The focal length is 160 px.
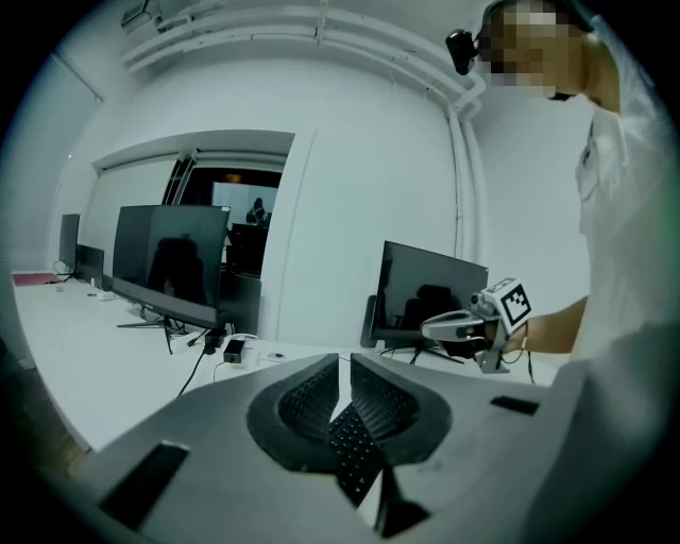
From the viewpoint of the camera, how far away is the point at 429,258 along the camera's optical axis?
0.589 meters

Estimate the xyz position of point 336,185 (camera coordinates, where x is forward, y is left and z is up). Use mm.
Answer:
(742, 17, 436)

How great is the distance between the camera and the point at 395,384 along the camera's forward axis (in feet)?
0.205

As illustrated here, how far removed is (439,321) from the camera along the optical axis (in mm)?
267

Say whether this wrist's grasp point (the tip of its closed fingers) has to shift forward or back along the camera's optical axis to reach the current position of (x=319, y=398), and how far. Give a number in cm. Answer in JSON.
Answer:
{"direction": "back", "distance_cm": 3.1}

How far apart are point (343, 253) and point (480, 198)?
43.30 inches

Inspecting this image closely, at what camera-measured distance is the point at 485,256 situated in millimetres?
846

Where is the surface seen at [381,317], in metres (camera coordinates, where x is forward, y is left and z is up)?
(0.565, -0.156, -0.167)

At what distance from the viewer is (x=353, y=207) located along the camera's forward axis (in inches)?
29.94

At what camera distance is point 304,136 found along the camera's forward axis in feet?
2.256

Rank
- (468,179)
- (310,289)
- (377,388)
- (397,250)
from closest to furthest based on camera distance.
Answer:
(377,388), (397,250), (310,289), (468,179)

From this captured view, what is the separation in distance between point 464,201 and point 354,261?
85.1cm

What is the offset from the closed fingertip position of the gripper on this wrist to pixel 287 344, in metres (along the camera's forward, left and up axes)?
(0.508, 0.227, -0.253)

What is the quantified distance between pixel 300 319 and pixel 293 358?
0.711 feet

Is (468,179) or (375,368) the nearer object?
(375,368)

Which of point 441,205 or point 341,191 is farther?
point 441,205

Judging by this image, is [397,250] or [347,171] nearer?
[397,250]

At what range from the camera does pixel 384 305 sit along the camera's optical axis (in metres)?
0.565

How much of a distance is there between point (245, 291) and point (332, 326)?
0.419 m

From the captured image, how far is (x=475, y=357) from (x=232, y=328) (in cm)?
76.6

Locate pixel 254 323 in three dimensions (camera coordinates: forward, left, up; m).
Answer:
(0.585, 0.344, -0.209)

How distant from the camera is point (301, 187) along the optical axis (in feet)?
2.324

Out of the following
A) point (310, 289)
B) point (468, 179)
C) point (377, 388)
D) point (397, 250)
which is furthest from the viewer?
point (468, 179)

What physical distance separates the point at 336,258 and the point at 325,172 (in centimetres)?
44.6

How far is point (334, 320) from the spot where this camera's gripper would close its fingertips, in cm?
66.4

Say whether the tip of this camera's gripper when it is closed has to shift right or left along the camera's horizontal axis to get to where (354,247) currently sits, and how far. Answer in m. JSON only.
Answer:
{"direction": "right", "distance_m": 0.063}

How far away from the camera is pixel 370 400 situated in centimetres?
7.7
